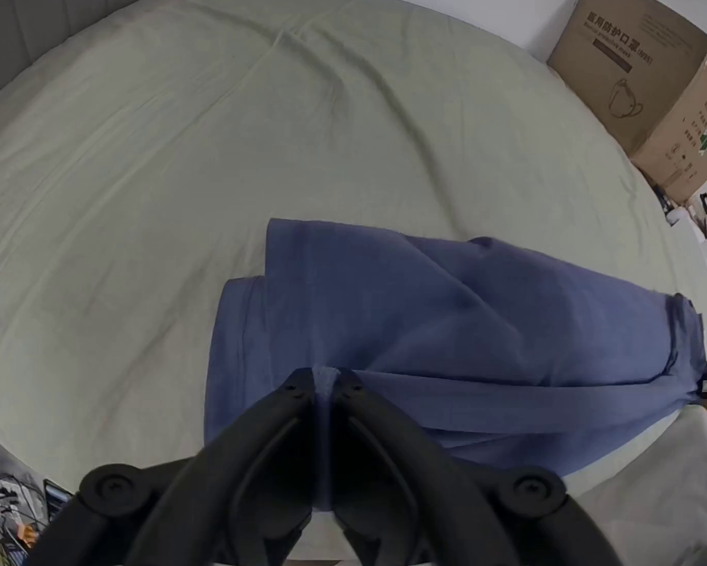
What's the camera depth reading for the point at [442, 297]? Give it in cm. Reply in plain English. About 16 cm.
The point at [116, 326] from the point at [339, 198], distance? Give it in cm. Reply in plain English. Around 17 cm, point to point.
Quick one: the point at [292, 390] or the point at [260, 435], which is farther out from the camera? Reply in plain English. The farther one is the point at [292, 390].
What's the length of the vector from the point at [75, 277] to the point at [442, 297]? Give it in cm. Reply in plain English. Around 23 cm, point to point.
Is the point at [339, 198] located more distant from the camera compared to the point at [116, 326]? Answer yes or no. yes
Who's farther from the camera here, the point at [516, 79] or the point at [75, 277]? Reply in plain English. I think the point at [516, 79].
